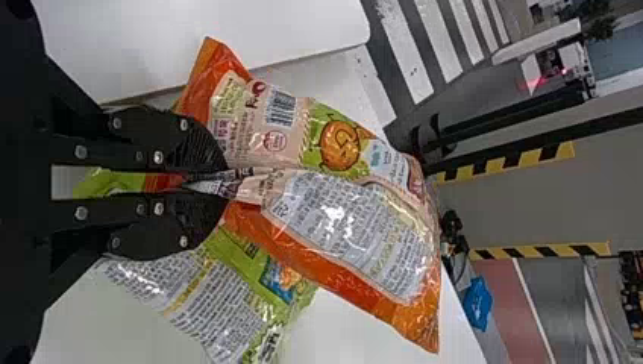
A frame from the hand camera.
1. Give me the range from the camera to the point at (508, 31). Give it in centimeters. A rough figure will do. Number only.
477
2. Report the depth value at the point at (545, 313). Give it in centimeters. A rough figure will do. Number only.
334
3. Give me the range from the camera to the point at (435, 90). Give it in centimeters. A rough figure will do. Number only.
250
4. How far is the point at (525, 226) from where the picture was taken in centimeters? A rough figure will do. Number only.
206
5. Guess how far the point at (384, 61) is from the lens. Give it in centimeters. A rough figure will do. Number only.
203
